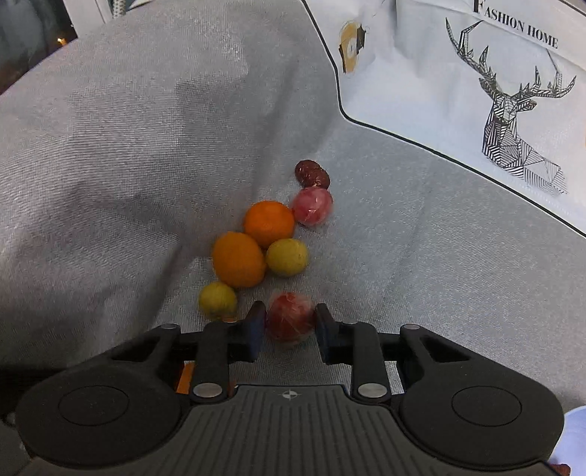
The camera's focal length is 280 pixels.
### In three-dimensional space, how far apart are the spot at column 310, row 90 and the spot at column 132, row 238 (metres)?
0.177 m

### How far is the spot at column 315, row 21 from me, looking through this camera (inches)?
7.2 in

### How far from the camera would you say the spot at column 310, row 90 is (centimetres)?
21.2 cm

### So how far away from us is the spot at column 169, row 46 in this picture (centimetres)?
11.9 cm

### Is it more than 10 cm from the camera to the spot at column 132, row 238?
yes

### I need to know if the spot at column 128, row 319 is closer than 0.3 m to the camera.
yes

